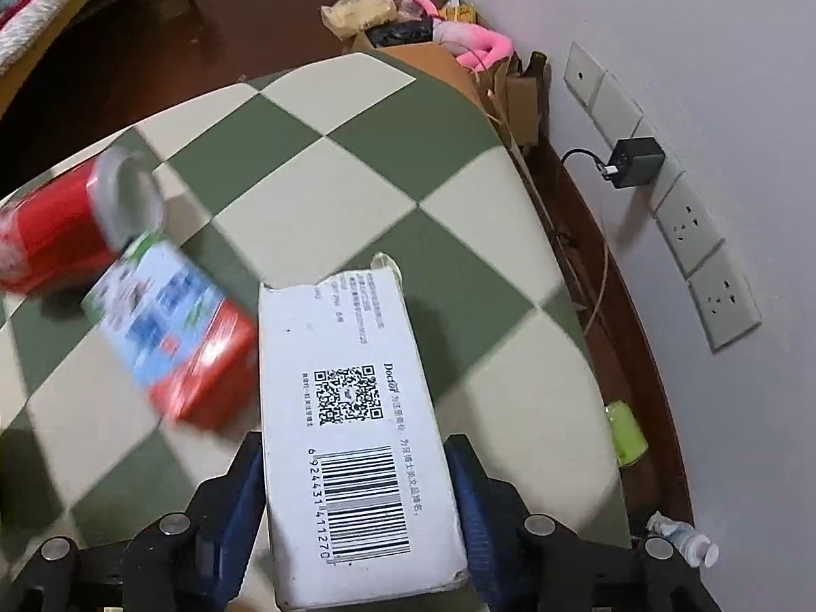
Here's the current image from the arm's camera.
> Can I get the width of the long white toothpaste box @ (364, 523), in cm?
About 4.4 cm, judging by the image.
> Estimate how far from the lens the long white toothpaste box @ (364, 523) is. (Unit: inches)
I'd estimate 3.6 in.
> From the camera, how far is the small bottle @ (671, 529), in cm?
38.0 cm from the camera.
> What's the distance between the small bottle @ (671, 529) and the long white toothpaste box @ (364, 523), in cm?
~53.1 cm
